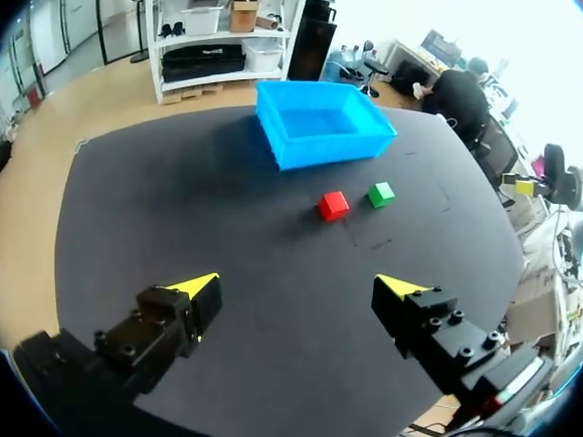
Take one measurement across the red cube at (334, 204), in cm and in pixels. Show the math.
Actual span ≈ 3.8 cm
Edge pixels: (321, 212), (345, 199)
Apparent span = √((345 − 321)² + (212 − 199)²) = 27 px
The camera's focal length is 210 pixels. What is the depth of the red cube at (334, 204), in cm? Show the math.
Distance from the camera = focal length × actual span ÷ apparent span = 210 × 3.8 ÷ 27 = 29.6 cm
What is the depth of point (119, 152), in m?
0.28
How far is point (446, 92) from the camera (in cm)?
123.5
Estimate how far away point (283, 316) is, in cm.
22.6
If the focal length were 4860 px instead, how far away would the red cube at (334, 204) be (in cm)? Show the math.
Distance from the camera = focal length × actual span ÷ apparent span = 4860 × 3.8 ÷ 27 = 684.0 cm
